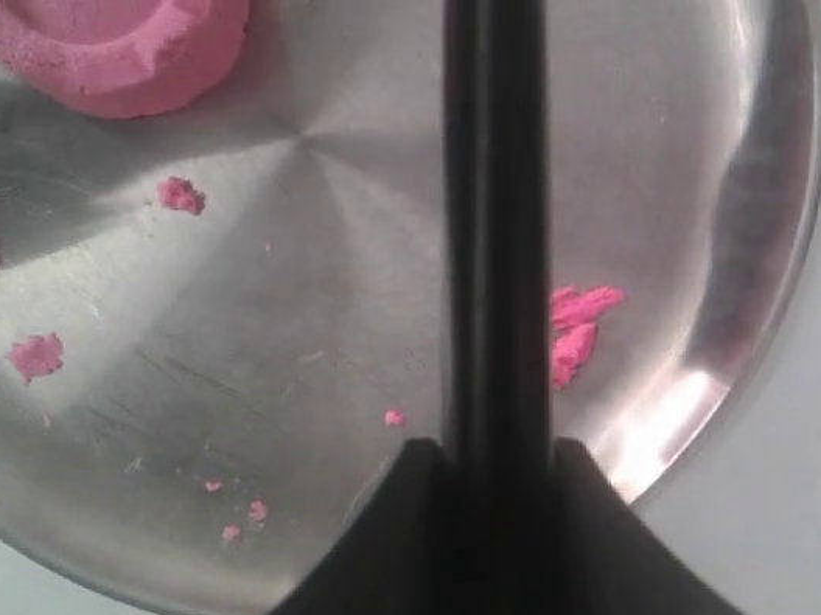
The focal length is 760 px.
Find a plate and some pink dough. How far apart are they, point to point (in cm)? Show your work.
Plate: pixel (246, 337), depth ≈ 20.6 cm
Pink dough: pixel (34, 356), depth ≈ 20.8 cm
Difference in the image plane ≈ 5.7 cm
Depth difference = 20.8 - 20.6 = 0.2 cm
Straight-line distance = sqrt(difference in the image plane^2 + depth difference^2) = sqrt(5.7^2 + 0.2^2) = 5.7 cm
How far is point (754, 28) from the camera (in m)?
0.194
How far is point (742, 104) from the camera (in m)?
0.197
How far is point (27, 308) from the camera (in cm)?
20.7
